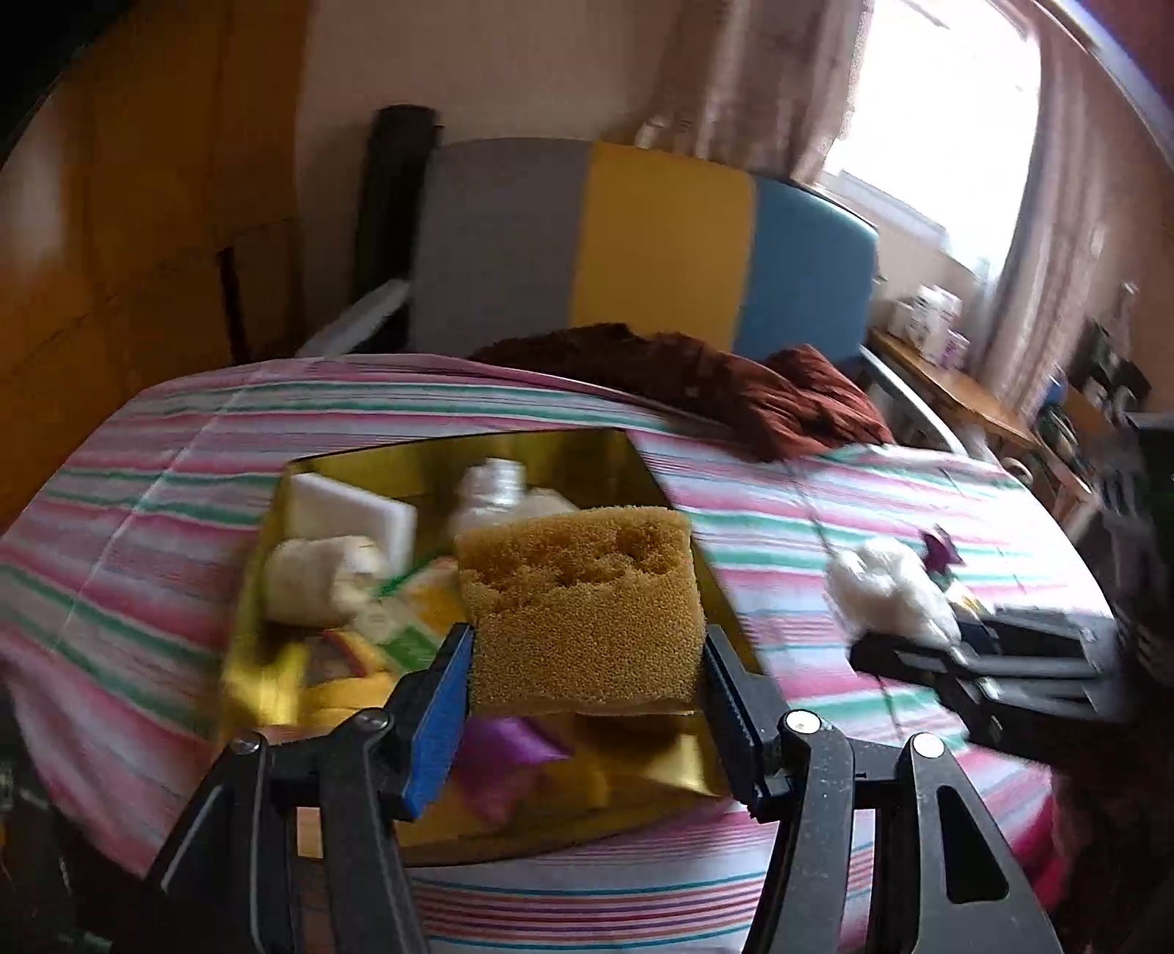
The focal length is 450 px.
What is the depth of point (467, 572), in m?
0.125
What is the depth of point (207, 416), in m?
0.412
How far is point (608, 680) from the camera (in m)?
0.106
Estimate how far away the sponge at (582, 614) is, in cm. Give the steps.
Actual size: about 6.0 cm
Edges: (474, 624), (700, 604)
Size in pixels = sqrt((700 - 474)^2 + (624 - 604)^2) = 227 px
Depth = focal length * actual size / size in pixels = 450 * 6.0 / 227 = 11.9 cm
